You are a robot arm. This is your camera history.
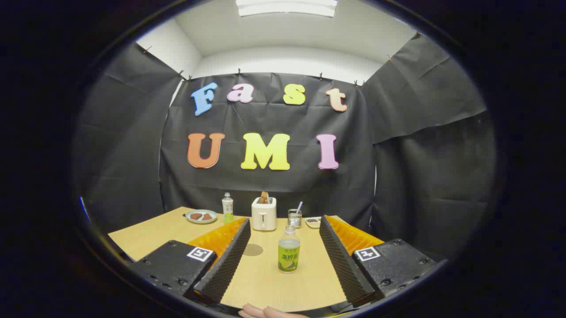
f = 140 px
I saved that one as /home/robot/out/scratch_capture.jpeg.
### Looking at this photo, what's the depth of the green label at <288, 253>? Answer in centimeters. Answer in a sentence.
The green label at <288, 253> sits 29.4 centimetres from the camera.

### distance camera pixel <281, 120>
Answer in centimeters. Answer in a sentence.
The camera's distance to pixel <281, 120> comes out to 107.7 centimetres.

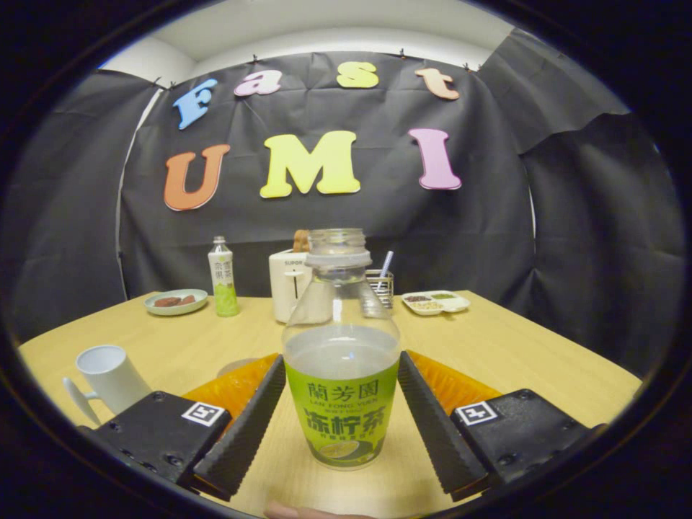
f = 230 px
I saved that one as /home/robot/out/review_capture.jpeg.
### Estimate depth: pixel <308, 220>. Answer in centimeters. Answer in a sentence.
The z-distance from the camera to pixel <308, 220> is 74.0 centimetres.

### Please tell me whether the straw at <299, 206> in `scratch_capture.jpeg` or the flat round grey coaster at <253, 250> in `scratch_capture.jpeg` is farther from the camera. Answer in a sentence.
For the straw at <299, 206> in `scratch_capture.jpeg` versus the flat round grey coaster at <253, 250> in `scratch_capture.jpeg`, the deeper object is the straw.

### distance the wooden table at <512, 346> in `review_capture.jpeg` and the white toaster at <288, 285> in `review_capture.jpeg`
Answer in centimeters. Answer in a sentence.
As the crow flies, the wooden table at <512, 346> in `review_capture.jpeg` to the white toaster at <288, 285> in `review_capture.jpeg` is 42.3 centimetres.

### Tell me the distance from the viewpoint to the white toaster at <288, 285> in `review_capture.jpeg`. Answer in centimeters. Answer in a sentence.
The scene depth at the white toaster at <288, 285> in `review_capture.jpeg` is 43.7 centimetres.

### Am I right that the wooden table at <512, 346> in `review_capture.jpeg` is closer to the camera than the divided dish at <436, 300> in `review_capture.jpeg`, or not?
yes

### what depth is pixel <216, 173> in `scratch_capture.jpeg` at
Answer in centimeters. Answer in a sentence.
Measured from the camera, pixel <216, 173> in `scratch_capture.jpeg` is 93.3 centimetres away.

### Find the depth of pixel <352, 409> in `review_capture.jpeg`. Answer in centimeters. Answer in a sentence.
The distance from the camera to pixel <352, 409> in `review_capture.jpeg` is 9.0 centimetres.

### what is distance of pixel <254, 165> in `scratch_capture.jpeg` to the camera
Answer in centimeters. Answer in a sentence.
Looking through the camera, pixel <254, 165> in `scratch_capture.jpeg` is about 98.4 centimetres away.

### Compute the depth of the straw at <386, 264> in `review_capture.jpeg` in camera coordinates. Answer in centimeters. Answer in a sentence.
From the lens, the straw at <386, 264> in `review_capture.jpeg` is about 58.5 centimetres away.

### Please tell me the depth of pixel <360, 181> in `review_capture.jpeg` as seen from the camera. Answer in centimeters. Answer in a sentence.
The range from the camera to pixel <360, 181> in `review_capture.jpeg` is 74.4 centimetres.

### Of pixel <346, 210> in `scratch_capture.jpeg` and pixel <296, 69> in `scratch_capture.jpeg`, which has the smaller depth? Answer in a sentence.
Checking pixel <346, 210> in `scratch_capture.jpeg` against pixel <296, 69> in `scratch_capture.jpeg`, the one with less depth is pixel <346, 210> in `scratch_capture.jpeg`.

